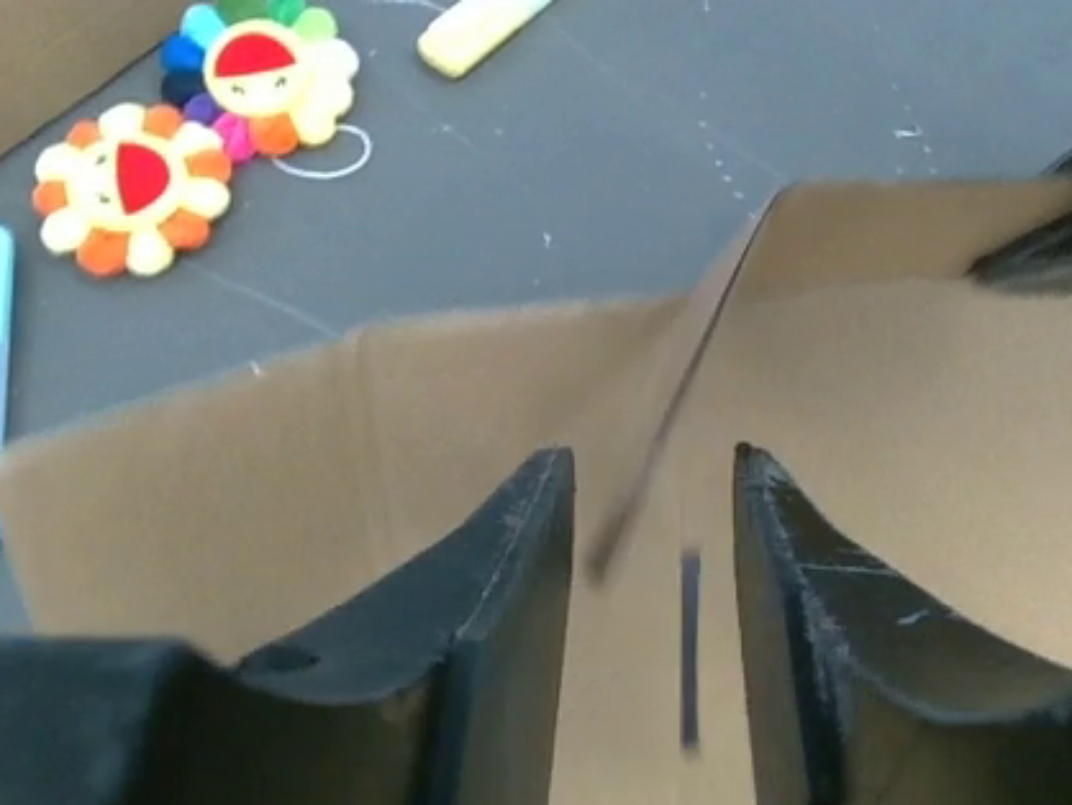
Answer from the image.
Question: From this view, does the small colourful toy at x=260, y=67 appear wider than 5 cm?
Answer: Yes

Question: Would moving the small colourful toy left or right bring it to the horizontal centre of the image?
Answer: Right

